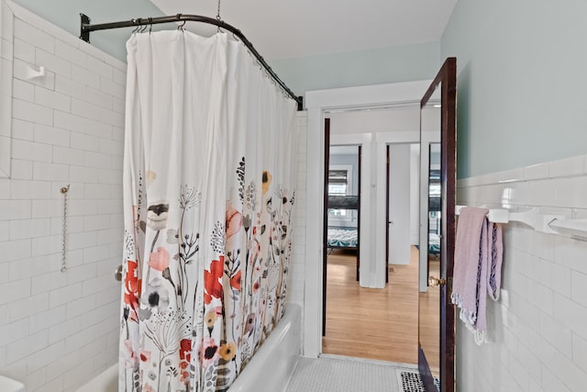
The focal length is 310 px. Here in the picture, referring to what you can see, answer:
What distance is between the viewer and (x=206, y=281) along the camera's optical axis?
52.5 inches

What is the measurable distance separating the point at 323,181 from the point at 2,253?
6.55 ft

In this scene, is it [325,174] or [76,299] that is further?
[325,174]

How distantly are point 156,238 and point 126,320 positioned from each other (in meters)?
0.42

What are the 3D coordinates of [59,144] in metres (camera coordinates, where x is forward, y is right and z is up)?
(1.38, -1.06, 0.23)

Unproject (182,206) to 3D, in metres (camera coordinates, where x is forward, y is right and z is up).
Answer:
(1.35, -0.49, -0.04)

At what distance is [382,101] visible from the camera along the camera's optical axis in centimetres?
235

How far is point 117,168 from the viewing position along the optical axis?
171 centimetres

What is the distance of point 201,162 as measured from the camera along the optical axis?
54.1 inches

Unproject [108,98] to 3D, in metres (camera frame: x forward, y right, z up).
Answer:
(1.64, -0.99, 0.52)

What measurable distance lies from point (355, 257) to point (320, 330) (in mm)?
4157

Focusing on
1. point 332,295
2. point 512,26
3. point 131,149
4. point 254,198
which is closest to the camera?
point 512,26

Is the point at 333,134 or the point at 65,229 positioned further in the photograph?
the point at 333,134

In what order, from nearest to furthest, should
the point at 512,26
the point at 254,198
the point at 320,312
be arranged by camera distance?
1. the point at 512,26
2. the point at 254,198
3. the point at 320,312

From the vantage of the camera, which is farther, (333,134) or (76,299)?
(333,134)

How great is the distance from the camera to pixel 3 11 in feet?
3.72

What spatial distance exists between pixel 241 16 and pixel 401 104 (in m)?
1.32

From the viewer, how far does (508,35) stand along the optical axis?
116cm

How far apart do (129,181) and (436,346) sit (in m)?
1.91

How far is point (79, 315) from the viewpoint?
1.50 m

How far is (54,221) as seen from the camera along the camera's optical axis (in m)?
1.37

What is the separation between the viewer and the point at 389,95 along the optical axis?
233 cm

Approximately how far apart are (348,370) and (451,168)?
1705mm
